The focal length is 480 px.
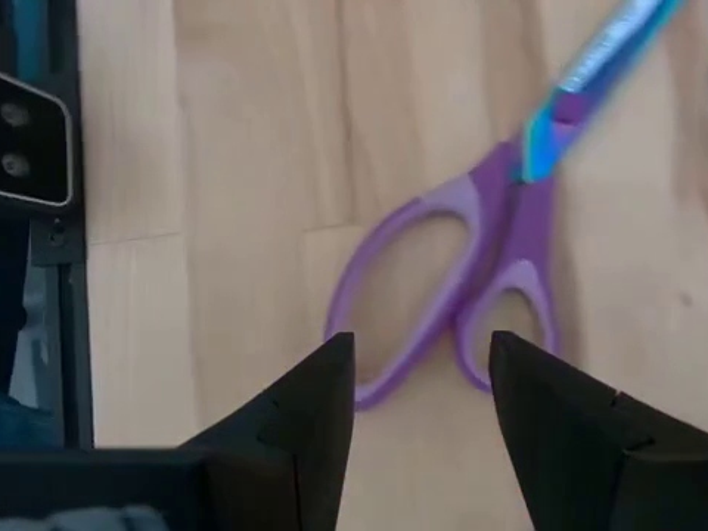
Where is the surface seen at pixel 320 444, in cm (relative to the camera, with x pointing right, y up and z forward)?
(-0.5, -2.6, 7.0)

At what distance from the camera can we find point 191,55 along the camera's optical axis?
7.69 inches

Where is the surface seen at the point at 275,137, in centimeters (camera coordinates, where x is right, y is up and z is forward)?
(-3.0, 4.9, 18.4)

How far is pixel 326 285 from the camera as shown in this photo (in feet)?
0.572

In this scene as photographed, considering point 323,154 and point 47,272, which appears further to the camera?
point 47,272

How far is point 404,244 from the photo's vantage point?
0.554 ft

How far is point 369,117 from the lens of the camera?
176 millimetres

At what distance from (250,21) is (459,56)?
8.4 cm

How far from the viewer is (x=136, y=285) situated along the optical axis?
0.193 m

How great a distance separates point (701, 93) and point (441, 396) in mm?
132

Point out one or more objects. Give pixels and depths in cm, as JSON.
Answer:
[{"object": "purple scissors", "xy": [493, 258], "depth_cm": 15.5}]

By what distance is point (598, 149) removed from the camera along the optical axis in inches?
6.16

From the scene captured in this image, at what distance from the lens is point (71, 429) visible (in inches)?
7.69

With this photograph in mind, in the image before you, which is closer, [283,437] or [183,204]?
[283,437]

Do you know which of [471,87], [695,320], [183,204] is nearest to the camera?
[695,320]

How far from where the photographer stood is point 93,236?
19.9 cm

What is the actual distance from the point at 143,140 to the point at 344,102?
0.084 meters

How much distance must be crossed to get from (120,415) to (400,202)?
0.136 metres
